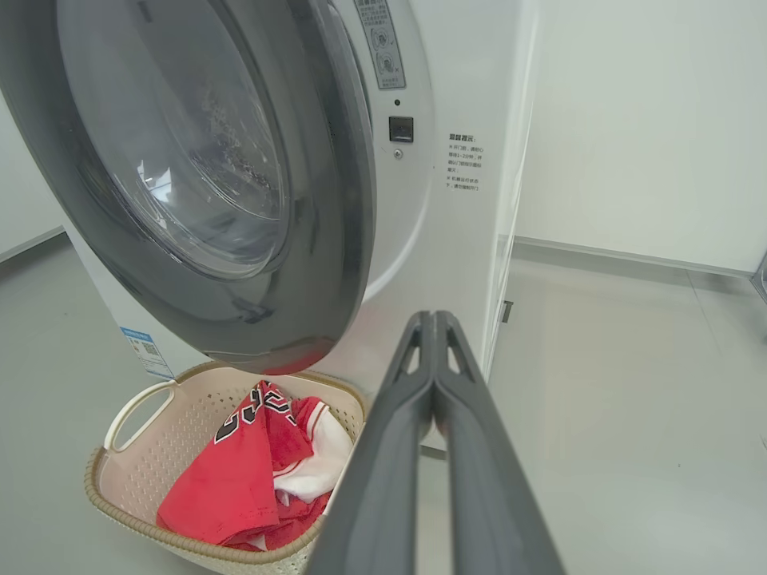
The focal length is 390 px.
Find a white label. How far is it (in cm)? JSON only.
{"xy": [466, 152], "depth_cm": 32.4}
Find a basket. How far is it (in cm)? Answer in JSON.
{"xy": [132, 473], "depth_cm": 46.0}
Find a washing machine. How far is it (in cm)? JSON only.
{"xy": [292, 120], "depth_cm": 24.2}
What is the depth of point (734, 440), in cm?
61.4
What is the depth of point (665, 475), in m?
0.571
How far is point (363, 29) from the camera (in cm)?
30.8
